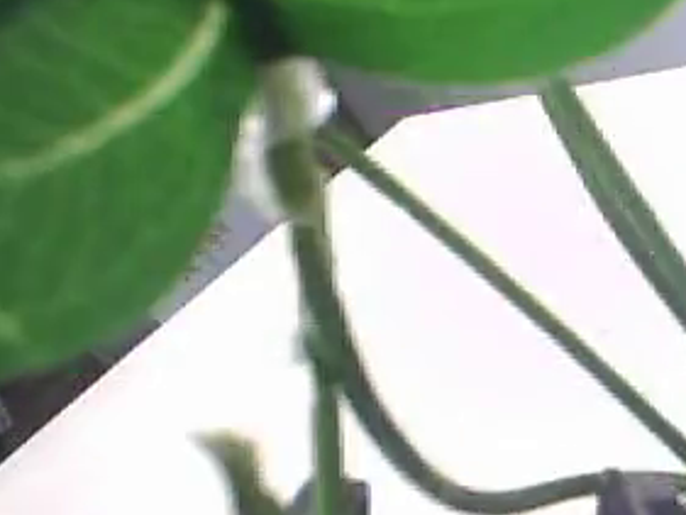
Query: Point (155, 384) and point (81, 482): distance, in centimeters? Leave out the unit.
Result: 9.1
Query: Which is the closer of the two, point (155, 384) or point (501, 350)?
Result: point (501, 350)
Query: How far does point (455, 455) sit from point (211, 391), in centimeters? Leave out the unit.
Result: 27.9
Query: Depth to point (81, 482), please. (Unit: centimeters) Leave out the unit.
Result: 72.3
Query: What's the depth to point (570, 399), in centimeters? Leave out the unit.
Result: 43.9
Query: How far back from the lens is point (455, 455), in centimeters? Leave out the unit.
Result: 46.0
Query: If I drew a straight line from point (570, 399) to point (501, 350), how long would it be, in centimeters? Leave out the unit.
Result: 7.5
